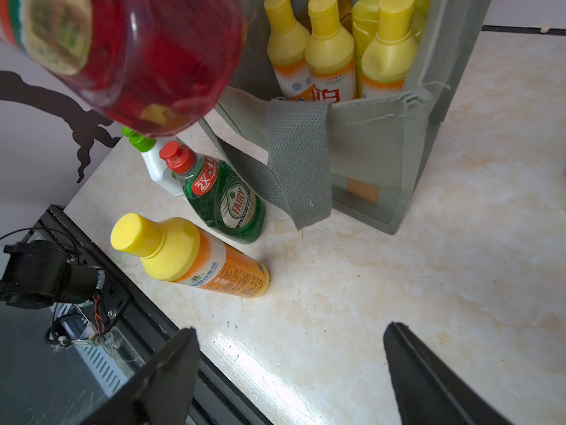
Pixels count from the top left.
Operator: If I crop a thin strip at a time from the right side, which of the yellow pump bottle @ column 330, row 58 or the orange yellow-capped bottle @ column 184, row 255 stays in the picture longer?
Robot: the orange yellow-capped bottle
Operator: From the camera's view, can you rule out the yellow pump bottle @ column 330, row 58 being to the left of the orange yellow-capped bottle @ column 184, row 255?
Robot: yes
Operator: Once the picture is rotated 180 degrees, which would have the smaller top-origin y pixel value, the orange yellow-capped bottle @ column 184, row 255 or the yellow pump bottle @ column 330, row 58?
Robot: the orange yellow-capped bottle
Operator: Scanning the photo from top to bottom, do you reach the yellow pump bottle @ column 330, row 58 after the orange yellow-capped bottle @ column 184, row 255?
Robot: no
